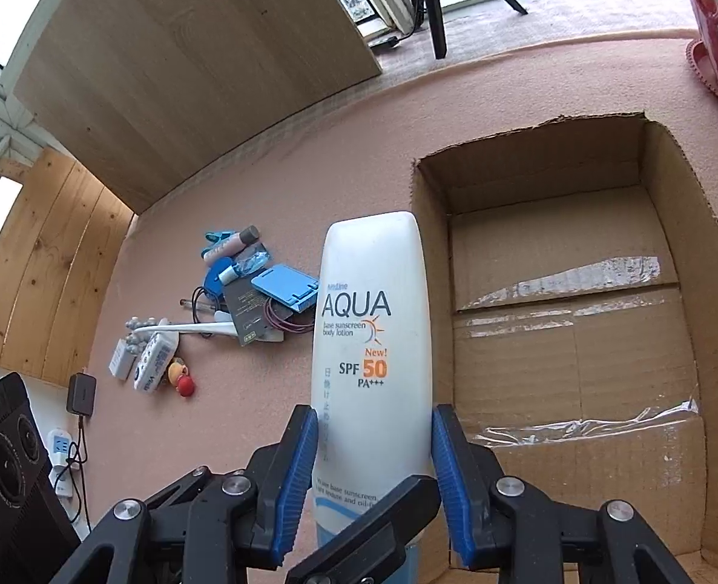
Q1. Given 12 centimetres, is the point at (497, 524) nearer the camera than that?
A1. Yes

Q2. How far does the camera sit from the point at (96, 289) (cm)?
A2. 58.8 centimetres

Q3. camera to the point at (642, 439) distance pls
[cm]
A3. 14.7 centimetres

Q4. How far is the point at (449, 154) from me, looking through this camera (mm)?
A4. 222 millimetres

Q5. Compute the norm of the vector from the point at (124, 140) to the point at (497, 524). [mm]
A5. 694 millimetres

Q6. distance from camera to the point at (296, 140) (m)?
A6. 0.437 metres

